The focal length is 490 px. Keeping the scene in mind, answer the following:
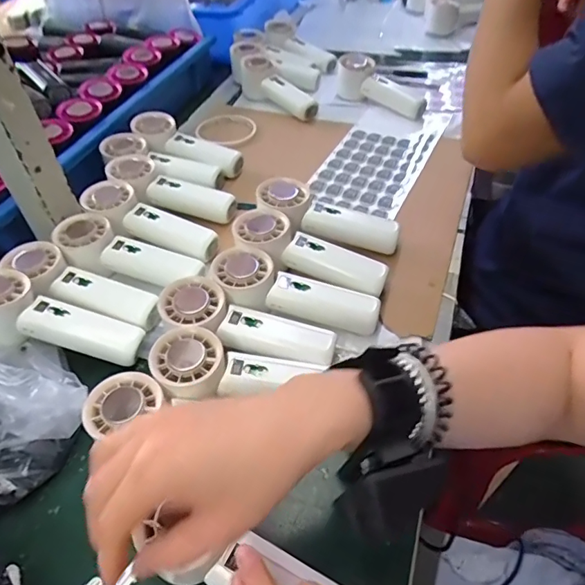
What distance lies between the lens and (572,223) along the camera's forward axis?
0.540 m

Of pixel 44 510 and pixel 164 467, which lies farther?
pixel 44 510

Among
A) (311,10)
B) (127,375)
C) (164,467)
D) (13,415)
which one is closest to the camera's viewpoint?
(164,467)

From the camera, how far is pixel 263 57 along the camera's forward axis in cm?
81.6

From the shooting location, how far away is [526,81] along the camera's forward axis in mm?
438

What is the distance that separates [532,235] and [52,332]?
0.535m

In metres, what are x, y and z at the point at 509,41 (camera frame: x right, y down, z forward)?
(0.246, -0.285, 0.551)

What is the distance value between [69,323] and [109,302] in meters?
0.044

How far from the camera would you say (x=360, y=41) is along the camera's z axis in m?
1.003

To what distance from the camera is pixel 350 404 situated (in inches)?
9.96

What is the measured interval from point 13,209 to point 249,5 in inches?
22.74

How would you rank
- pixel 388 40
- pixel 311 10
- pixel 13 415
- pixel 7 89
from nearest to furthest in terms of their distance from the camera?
pixel 13 415 → pixel 7 89 → pixel 388 40 → pixel 311 10

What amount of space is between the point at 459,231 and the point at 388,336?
0.180 meters

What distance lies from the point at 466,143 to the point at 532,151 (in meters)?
0.061

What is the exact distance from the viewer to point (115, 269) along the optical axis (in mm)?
502

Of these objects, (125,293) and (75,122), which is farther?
(75,122)

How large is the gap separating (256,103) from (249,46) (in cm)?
11.1

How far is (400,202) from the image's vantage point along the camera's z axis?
0.585 meters

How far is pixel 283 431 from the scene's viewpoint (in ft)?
0.804

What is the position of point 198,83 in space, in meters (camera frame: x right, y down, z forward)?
(-0.162, -0.359, 0.833)

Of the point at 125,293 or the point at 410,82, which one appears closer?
the point at 125,293

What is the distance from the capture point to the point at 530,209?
0.587m

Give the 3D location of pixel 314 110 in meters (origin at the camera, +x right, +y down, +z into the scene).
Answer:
(0.034, -0.277, 0.741)
